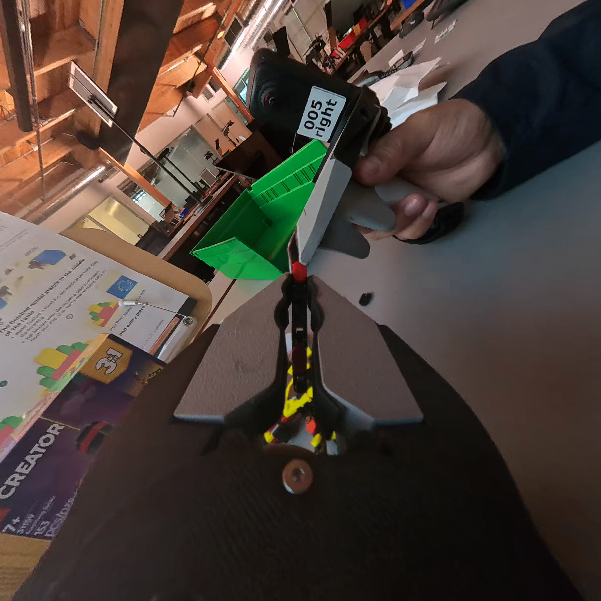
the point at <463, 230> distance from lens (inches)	8.6
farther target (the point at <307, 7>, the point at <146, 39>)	point at <307, 7>
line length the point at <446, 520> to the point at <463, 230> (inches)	9.1
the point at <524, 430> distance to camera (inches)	4.7
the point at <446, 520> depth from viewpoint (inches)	1.7
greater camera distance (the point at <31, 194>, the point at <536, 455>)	point at <31, 194>
